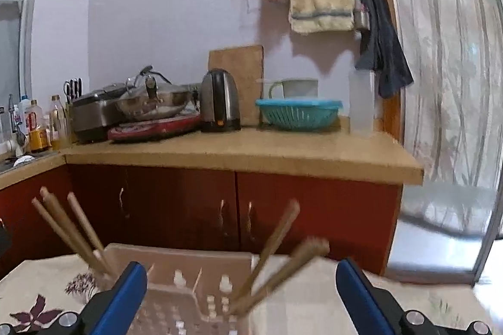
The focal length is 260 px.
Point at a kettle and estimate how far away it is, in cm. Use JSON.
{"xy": [219, 109], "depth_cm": 86.4}
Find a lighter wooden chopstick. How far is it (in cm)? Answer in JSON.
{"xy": [310, 248], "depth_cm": 16.5}
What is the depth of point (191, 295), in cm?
23.3
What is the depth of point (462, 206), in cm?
100.6
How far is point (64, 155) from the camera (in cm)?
83.9
